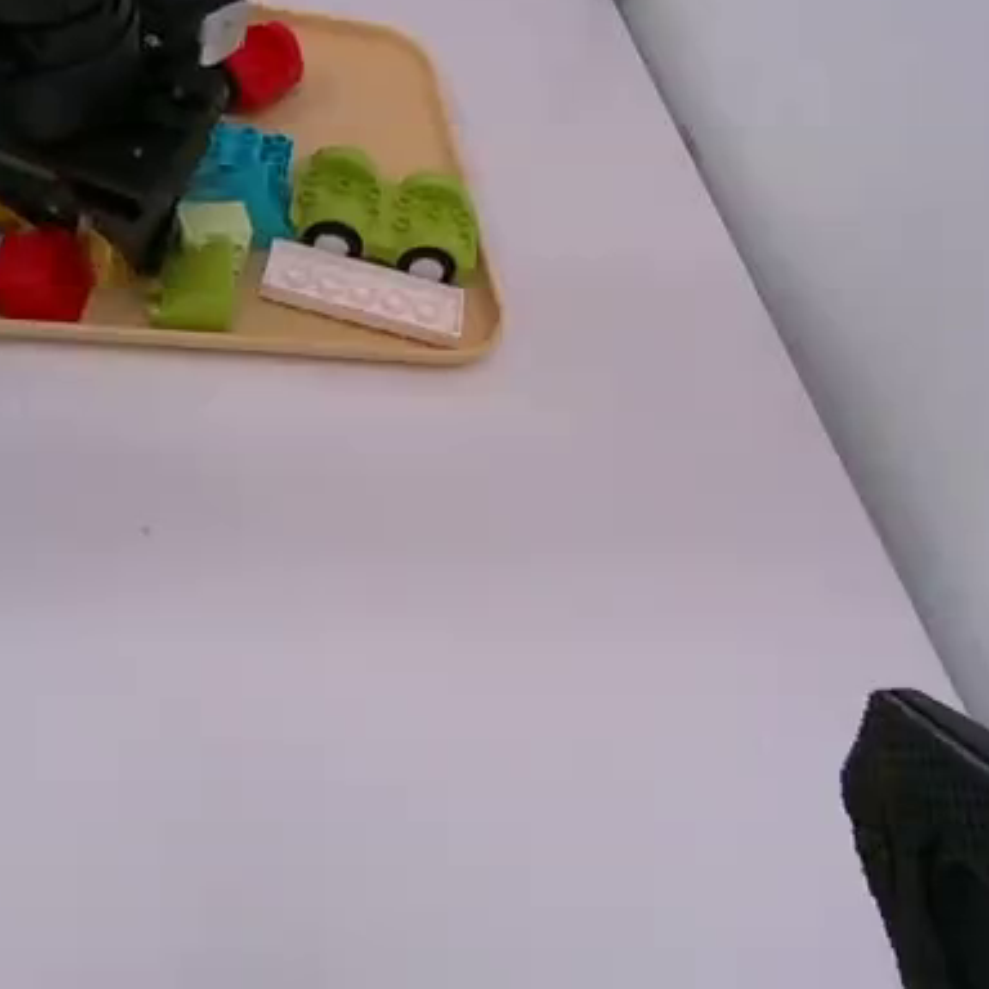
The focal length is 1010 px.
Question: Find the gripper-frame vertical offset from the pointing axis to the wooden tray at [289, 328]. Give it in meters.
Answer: Down by 0.108 meters

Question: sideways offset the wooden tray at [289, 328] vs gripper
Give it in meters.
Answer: Left by 0.039 meters

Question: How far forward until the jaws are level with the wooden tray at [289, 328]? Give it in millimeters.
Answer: 359 millimeters

